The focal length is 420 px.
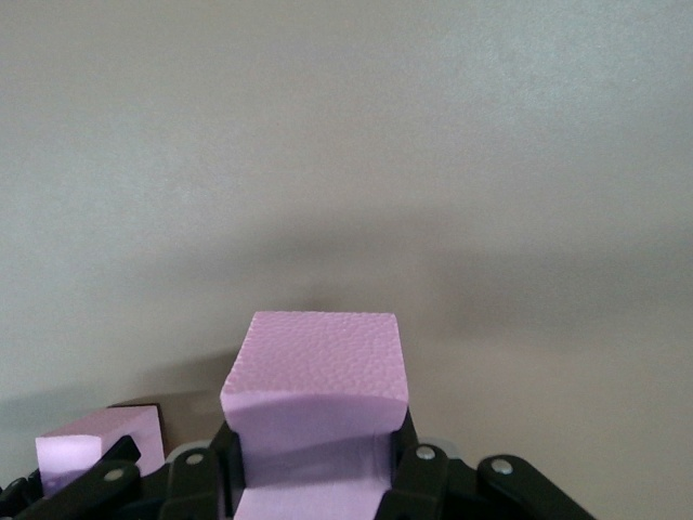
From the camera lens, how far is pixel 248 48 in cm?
27.0

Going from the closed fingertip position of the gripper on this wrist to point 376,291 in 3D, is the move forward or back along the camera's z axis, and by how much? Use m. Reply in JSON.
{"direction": "forward", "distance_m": 0.131}

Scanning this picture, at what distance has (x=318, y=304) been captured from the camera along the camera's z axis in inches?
12.04

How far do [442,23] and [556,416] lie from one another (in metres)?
0.272

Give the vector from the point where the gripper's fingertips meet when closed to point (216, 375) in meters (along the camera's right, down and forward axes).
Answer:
(-0.097, 0.032, 0.174)

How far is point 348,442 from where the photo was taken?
4.85 inches

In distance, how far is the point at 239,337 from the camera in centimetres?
32.5

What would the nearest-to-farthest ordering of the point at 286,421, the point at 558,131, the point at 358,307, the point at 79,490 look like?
the point at 79,490, the point at 286,421, the point at 558,131, the point at 358,307

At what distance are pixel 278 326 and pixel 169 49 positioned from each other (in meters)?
0.229

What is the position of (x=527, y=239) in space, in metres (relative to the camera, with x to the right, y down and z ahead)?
(0.115, -0.014, 0.268)

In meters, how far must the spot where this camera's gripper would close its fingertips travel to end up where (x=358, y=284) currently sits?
0.140

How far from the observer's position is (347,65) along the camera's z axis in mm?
262

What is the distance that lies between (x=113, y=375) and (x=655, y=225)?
42.0 centimetres

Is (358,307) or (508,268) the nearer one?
(508,268)

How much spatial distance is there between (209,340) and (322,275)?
0.359 ft

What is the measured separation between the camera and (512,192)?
0.861 feet

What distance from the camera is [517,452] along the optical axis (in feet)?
1.009

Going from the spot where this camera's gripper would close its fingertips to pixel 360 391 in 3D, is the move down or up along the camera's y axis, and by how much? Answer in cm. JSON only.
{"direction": "up", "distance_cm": 2.3}

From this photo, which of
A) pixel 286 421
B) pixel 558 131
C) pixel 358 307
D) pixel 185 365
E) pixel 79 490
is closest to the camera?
pixel 79 490

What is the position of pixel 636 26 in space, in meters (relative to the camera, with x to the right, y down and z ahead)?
(0.158, -0.130, 0.229)

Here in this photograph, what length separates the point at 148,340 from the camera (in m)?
0.341

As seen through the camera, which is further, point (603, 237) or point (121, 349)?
point (121, 349)

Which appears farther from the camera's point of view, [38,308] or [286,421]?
[38,308]

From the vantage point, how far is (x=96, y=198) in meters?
0.317

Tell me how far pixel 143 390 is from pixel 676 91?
43.2 cm

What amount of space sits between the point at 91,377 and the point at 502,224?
358 millimetres

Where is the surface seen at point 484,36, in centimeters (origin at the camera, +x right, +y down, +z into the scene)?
(7.9, -13.2, 24.3)
